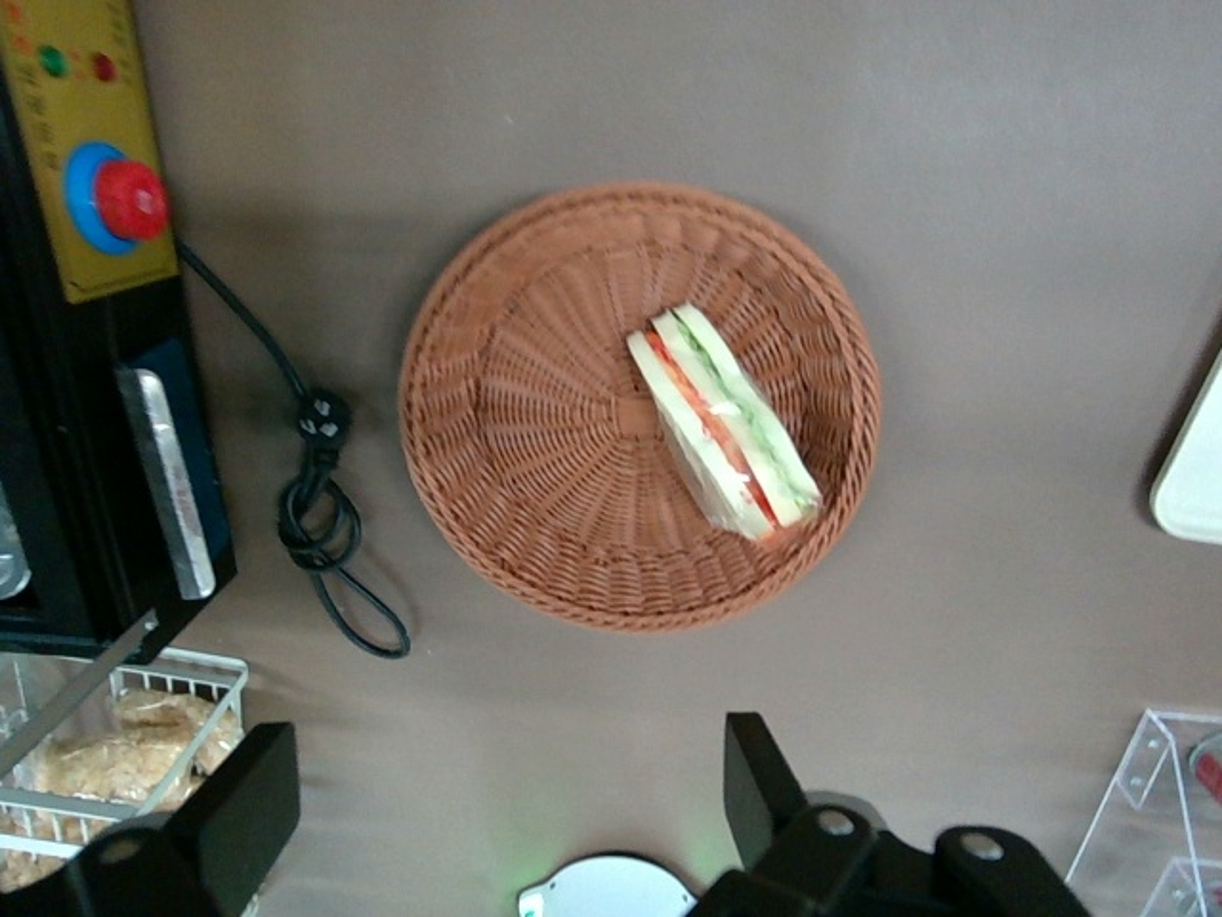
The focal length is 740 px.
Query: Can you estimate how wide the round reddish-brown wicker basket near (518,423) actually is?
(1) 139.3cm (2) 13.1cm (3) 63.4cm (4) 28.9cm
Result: 4
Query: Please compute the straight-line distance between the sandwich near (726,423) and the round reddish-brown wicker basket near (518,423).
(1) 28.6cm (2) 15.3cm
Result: 2
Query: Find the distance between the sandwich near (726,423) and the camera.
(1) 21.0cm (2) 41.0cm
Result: 2
